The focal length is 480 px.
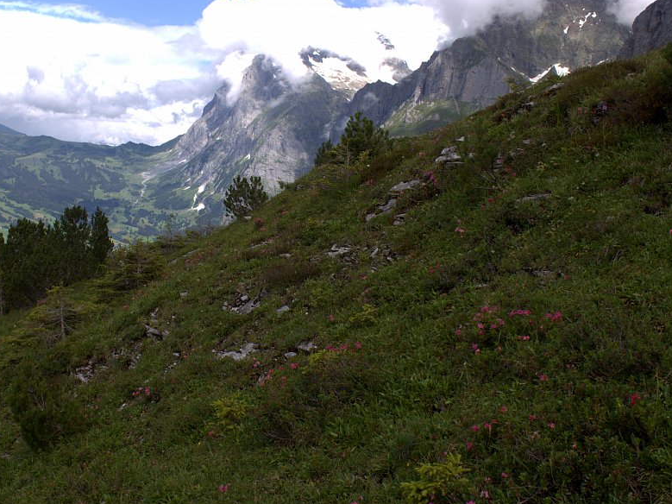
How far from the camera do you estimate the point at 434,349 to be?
379 inches

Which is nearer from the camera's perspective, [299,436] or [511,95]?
[299,436]

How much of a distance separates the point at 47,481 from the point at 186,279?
10.0 m

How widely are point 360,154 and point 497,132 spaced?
7.91m

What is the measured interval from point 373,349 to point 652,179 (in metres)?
7.44

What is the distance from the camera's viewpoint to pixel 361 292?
42.8 feet

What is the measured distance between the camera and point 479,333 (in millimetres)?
9326

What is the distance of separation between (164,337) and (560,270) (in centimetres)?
1184

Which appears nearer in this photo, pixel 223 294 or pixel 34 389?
pixel 34 389

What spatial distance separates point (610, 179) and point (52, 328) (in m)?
21.7

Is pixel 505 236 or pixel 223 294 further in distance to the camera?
pixel 223 294

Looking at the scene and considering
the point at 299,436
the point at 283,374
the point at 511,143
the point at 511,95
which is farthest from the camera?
the point at 511,95

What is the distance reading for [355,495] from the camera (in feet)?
23.8

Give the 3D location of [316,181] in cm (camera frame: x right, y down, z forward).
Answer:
(-114, -373, 2523)

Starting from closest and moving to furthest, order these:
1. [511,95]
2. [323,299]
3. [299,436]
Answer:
[299,436] → [323,299] → [511,95]

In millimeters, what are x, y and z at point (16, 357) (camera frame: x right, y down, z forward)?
(-13865, 4612, 19616)

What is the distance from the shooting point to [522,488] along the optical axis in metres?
6.42

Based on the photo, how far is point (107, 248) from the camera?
46072 millimetres

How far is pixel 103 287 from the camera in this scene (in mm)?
23032

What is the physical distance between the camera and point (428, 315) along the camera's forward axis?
35.9ft

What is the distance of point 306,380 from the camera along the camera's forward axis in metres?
10.1

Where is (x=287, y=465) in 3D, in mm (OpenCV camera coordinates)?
(-873, 3620, 8435)

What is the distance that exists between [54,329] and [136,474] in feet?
45.2
